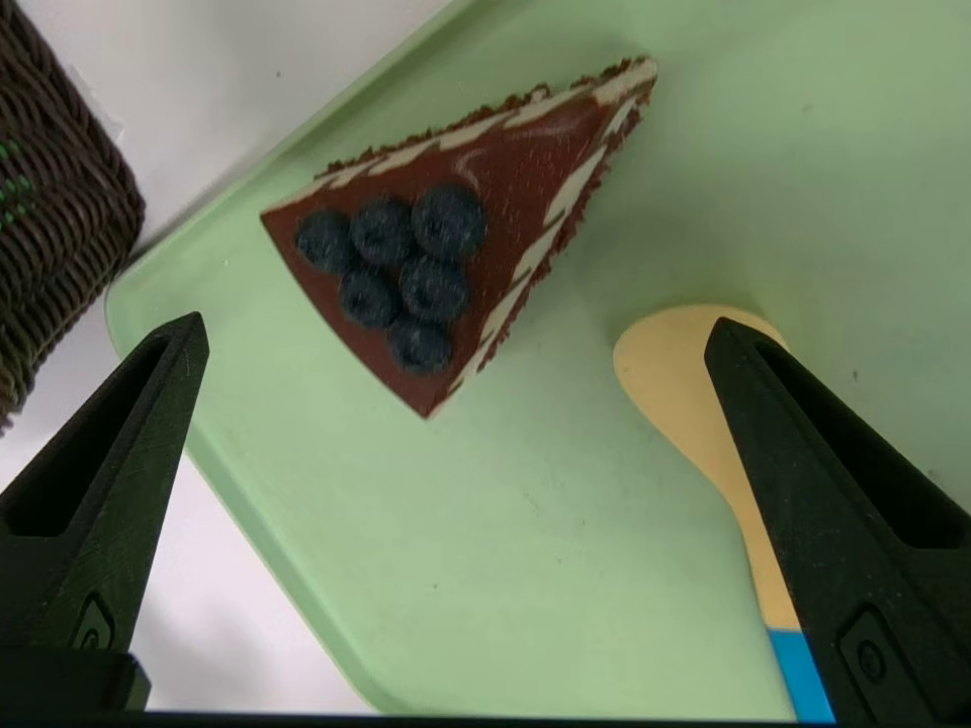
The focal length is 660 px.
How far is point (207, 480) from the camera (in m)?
0.32
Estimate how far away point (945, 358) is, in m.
0.14
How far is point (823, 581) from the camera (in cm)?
8.1
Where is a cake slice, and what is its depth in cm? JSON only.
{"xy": [421, 234], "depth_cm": 13.9}
